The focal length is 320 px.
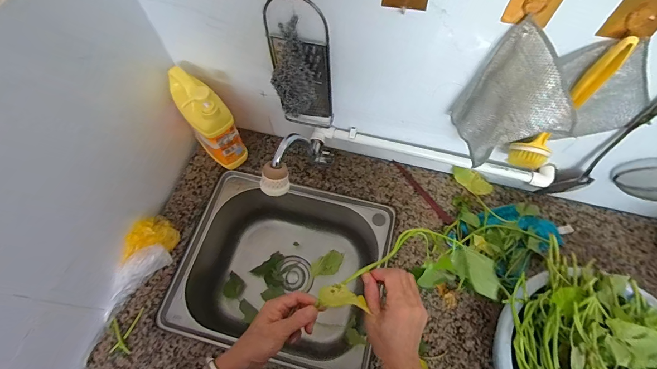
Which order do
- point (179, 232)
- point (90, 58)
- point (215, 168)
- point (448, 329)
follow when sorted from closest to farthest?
1. point (90, 58)
2. point (448, 329)
3. point (179, 232)
4. point (215, 168)

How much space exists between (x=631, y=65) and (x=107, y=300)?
0.921 metres

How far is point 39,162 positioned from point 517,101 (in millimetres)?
688

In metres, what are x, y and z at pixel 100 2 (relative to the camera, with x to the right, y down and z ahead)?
(-0.352, -0.281, 0.499)

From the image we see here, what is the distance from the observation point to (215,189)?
0.748 meters

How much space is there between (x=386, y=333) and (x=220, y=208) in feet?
1.637

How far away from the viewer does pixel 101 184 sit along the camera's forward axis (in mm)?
580

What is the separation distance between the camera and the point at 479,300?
630mm

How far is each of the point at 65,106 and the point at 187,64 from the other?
0.691 feet

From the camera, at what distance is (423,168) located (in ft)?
2.506

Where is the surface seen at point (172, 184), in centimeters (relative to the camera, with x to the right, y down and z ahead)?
(-35.0, -0.1, 72.3)

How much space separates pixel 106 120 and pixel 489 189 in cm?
78.0

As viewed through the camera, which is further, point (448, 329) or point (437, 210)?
point (437, 210)

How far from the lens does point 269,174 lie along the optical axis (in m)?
0.530

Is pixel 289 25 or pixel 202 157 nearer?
pixel 289 25

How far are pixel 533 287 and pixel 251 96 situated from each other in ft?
2.131

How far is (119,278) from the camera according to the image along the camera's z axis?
2.009ft

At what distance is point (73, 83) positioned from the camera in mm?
502

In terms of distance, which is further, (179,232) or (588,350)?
(179,232)

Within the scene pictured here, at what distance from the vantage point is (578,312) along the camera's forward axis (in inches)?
17.41

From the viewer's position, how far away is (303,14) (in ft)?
1.575

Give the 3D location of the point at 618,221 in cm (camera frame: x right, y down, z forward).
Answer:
(62.7, 8.0, 69.8)

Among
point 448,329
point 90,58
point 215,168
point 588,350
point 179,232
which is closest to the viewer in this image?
point 588,350
